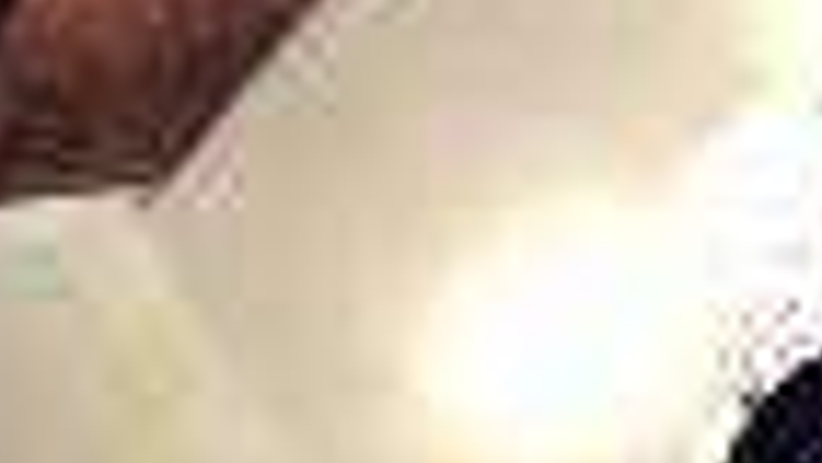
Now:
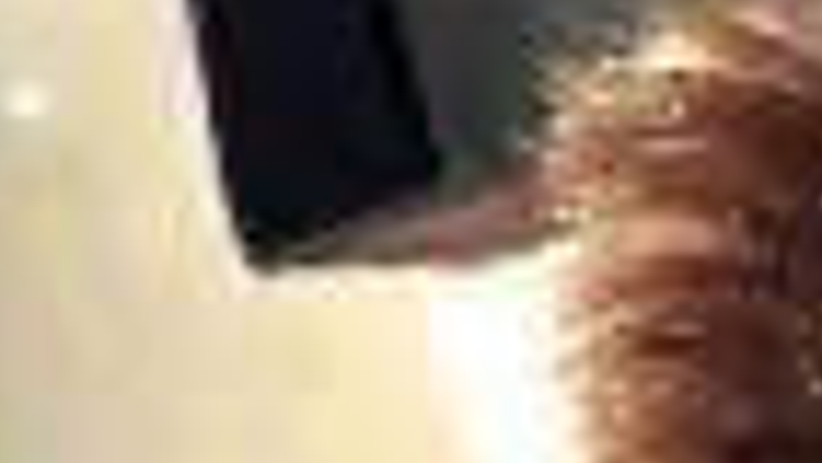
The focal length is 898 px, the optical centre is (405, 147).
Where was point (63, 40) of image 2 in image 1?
hidden
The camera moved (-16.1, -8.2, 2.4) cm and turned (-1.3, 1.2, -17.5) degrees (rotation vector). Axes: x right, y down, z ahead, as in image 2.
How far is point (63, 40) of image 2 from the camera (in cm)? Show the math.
Match in image 1: hidden, so can't triangulate
Estimated depth ≈ 197.1 cm
